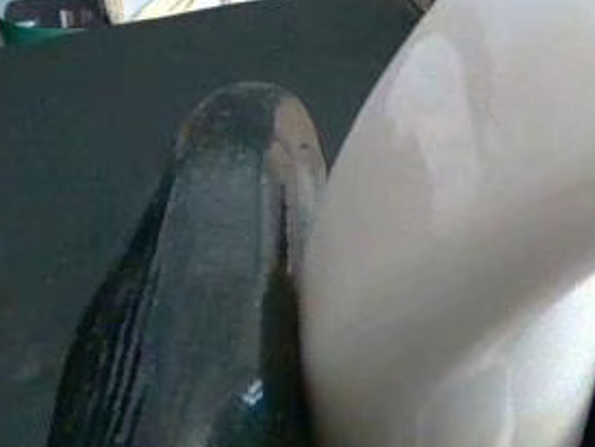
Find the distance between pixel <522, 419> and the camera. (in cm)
Approx. 6.2 cm.
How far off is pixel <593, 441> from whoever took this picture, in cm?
Approx. 6.5 cm.
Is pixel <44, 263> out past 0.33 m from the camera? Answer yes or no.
Yes.
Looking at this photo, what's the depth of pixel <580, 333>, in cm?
Approx. 5.9 cm.
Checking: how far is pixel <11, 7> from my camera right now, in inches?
Approx. 40.4 in.
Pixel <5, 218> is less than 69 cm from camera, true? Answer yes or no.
Yes.
